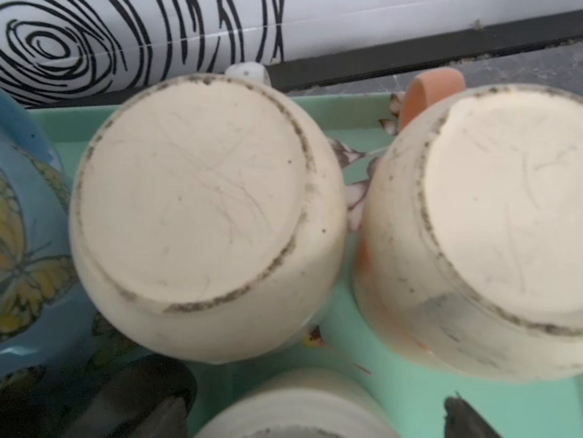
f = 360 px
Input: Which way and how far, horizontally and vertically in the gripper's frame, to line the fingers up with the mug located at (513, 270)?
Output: right: 2.0 inches / up: 1.3 inches
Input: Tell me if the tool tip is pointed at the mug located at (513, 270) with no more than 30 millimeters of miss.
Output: no
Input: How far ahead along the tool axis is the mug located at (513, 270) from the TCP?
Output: 0.5 inches
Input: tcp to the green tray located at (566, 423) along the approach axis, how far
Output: 1.6 inches
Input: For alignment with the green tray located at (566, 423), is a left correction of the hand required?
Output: no
